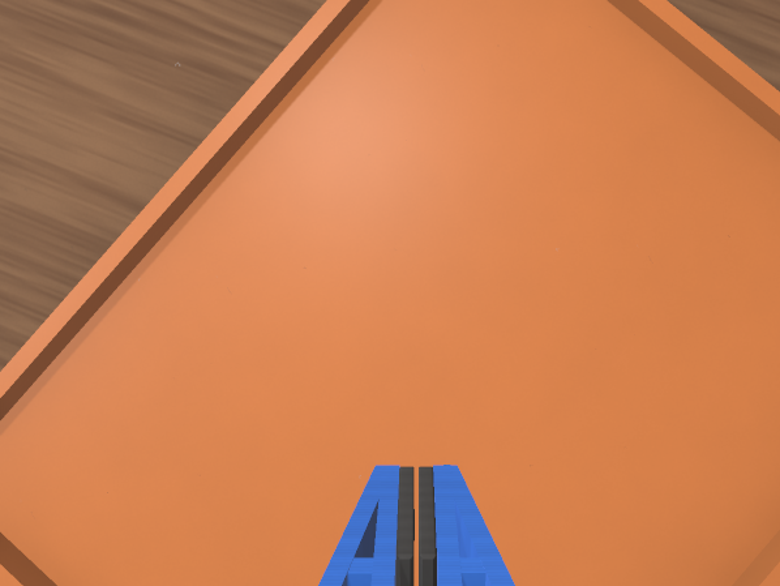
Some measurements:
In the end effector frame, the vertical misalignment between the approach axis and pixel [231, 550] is 8.3 centimeters down.
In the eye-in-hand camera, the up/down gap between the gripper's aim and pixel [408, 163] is 3.4 centimeters up.
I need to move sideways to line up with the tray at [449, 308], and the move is 1.1 centimeters to the right.
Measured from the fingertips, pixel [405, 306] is 11.7 centimeters away.
